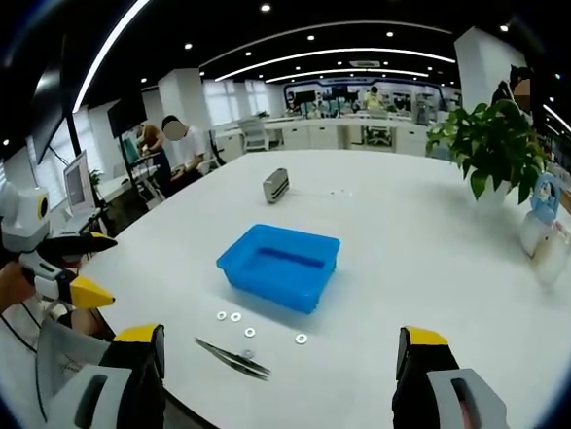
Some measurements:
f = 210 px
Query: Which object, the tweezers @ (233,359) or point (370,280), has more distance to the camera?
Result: Point (370,280)
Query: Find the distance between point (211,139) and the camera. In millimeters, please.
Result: About 2092 millimeters
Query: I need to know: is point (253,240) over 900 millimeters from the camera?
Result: No
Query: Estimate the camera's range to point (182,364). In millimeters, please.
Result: About 200 millimeters
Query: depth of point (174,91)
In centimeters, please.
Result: About 289.8 centimeters
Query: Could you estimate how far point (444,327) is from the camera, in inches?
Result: About 7.5 inches
